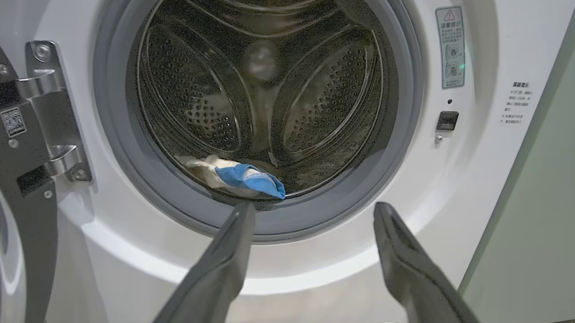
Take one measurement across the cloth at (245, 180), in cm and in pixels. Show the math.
Actual size ≈ 14.3 cm
Edges: (179, 161), (284, 191)
Size in pixels = √((284 - 179)² + (191 - 161)²) = 109 px
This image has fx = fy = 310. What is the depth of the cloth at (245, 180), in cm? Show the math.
Distance = focal length × actual size / size in pixels = 310 × 14.3 / 109 = 40.7 cm
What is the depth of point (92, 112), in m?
0.285
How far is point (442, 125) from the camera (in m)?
0.344
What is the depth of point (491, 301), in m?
0.505
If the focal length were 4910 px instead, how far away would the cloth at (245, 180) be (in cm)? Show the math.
Distance = focal length × actual size / size in pixels = 4910 × 14.3 / 109 = 644.2 cm
